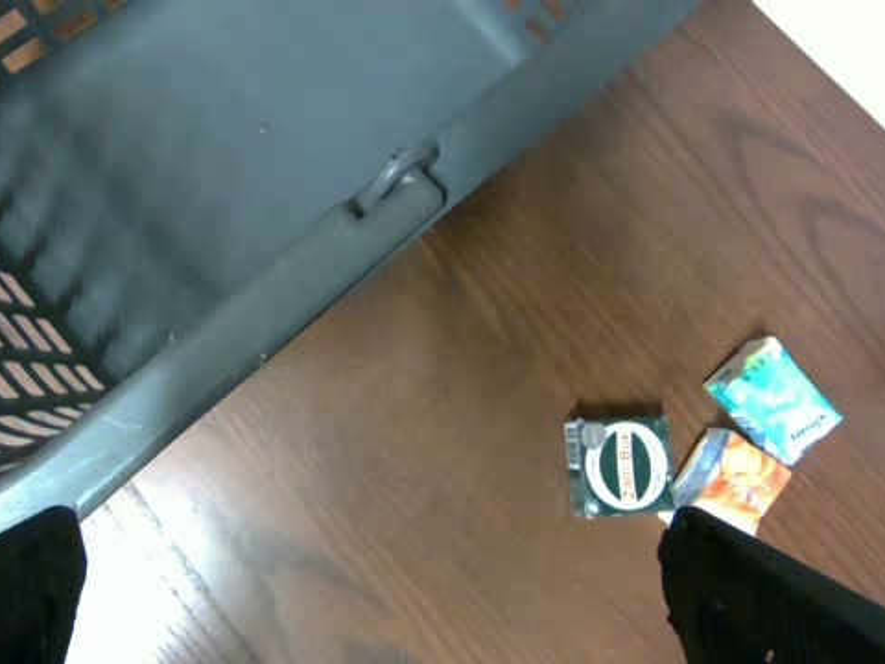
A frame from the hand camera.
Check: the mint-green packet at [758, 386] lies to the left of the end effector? No.
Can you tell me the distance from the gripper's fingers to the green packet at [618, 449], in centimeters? 33.5 centimeters.
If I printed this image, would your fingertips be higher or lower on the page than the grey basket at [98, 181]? Lower.
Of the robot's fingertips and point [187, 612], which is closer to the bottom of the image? Point [187, 612].
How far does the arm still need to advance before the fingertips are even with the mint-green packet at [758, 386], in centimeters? 26.7 centimeters.
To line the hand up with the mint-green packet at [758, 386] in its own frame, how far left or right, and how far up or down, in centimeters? 25.8 centimeters to the right, 13.2 centimeters down.
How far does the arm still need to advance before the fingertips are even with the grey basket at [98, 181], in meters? 0.328 meters.
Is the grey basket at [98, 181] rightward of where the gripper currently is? No.
